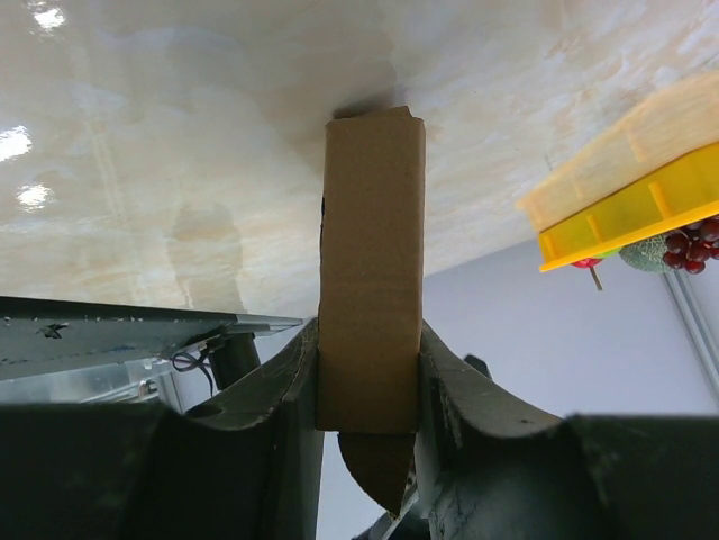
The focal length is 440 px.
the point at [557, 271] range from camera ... 86 cm.
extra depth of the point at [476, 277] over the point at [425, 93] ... 74 cm.
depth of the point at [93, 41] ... 7 cm.
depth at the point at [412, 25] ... 10 cm.
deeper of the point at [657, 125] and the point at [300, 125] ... The point at [657, 125].
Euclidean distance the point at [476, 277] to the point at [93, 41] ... 84 cm.
